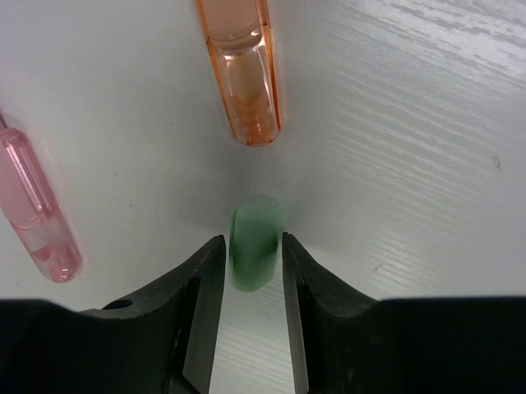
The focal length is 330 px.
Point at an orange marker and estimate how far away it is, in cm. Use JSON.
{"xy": [242, 69], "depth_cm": 12.7}
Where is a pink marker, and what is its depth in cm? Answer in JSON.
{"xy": [37, 213], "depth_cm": 16.8}
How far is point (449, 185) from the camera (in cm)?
14.2
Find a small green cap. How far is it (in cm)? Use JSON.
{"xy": [255, 246], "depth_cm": 15.2}
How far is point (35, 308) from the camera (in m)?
0.034
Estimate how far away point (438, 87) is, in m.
0.128
